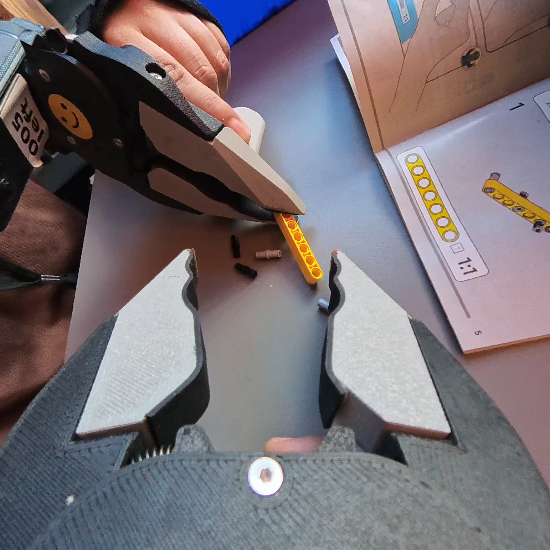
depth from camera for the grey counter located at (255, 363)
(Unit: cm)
Roughly 16.5 cm

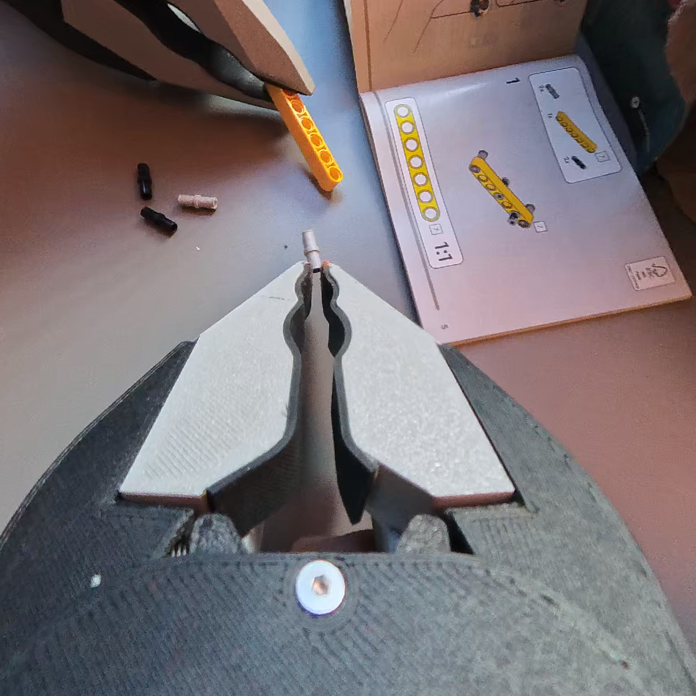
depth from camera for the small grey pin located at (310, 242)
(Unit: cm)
Roughly 15.3 cm

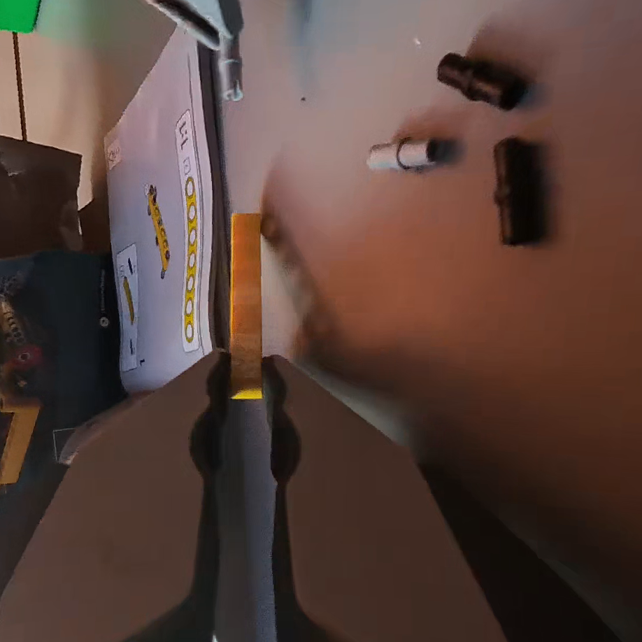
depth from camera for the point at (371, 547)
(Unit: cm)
Roughly 7.7 cm

